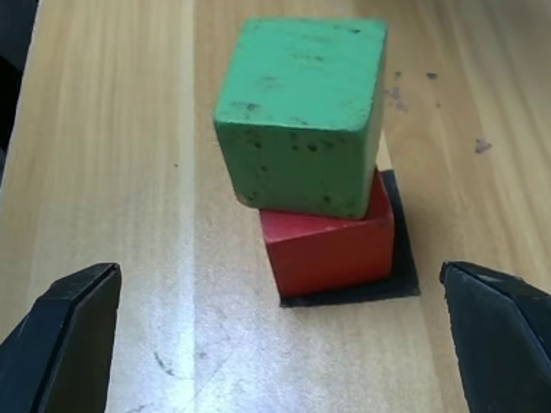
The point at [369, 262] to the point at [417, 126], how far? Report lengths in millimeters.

74

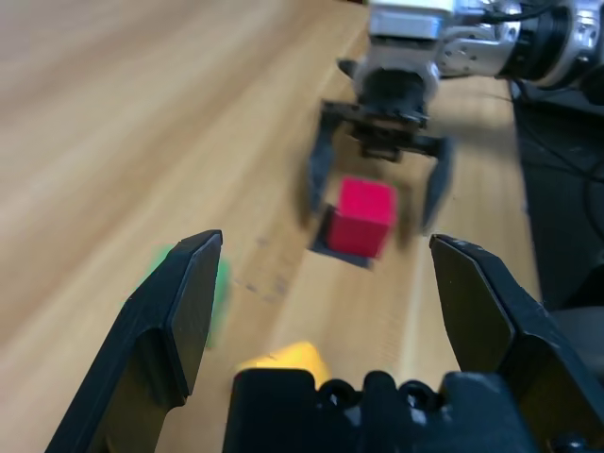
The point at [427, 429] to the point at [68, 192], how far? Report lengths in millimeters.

315

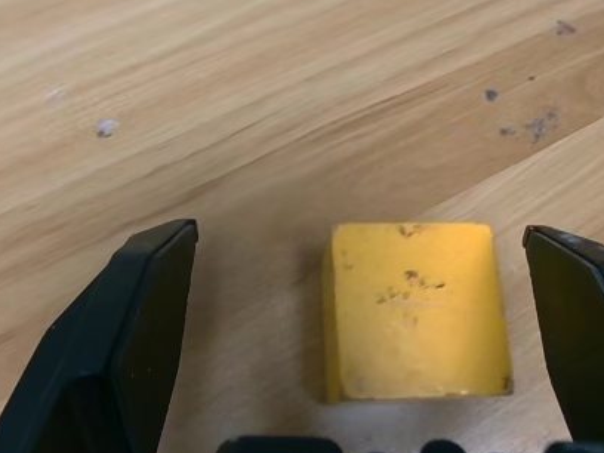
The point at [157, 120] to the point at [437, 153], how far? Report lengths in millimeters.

88

